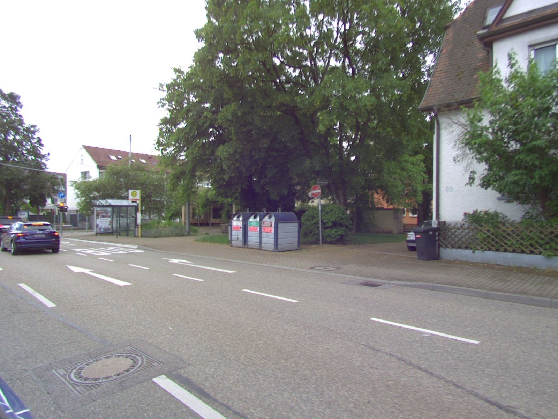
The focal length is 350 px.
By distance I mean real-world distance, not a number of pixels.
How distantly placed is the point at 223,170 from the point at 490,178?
1143 cm

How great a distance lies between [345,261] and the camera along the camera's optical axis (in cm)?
1255

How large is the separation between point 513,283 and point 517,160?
10.6 feet

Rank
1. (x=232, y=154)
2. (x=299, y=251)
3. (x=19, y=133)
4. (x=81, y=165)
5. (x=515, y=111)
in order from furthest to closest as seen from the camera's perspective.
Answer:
(x=81, y=165) → (x=19, y=133) → (x=232, y=154) → (x=299, y=251) → (x=515, y=111)

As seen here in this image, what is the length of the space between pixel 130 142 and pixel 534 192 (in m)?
36.3

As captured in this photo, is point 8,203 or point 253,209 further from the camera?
point 8,203

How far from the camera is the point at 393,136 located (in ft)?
67.9

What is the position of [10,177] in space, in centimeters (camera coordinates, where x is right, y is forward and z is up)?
(-3183, 4043, 366)

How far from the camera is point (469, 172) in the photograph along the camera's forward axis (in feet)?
38.3

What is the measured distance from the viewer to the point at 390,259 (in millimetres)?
12646

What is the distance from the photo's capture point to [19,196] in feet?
143

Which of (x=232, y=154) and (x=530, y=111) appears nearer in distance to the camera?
(x=530, y=111)

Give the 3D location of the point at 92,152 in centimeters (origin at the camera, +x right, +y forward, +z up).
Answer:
(-3136, 5750, 934)

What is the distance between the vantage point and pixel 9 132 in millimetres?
42034

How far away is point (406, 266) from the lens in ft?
34.8

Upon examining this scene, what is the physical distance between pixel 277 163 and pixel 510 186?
53.6ft

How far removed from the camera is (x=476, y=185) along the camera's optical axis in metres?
11.5

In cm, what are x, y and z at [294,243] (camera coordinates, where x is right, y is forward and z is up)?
(69, 1546, -147)

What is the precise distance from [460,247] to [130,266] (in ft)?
35.5

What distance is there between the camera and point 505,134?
890 cm

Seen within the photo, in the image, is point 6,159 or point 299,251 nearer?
point 299,251

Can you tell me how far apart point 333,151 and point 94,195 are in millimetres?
20512

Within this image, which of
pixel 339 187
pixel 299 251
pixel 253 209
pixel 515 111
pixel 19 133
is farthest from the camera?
pixel 19 133
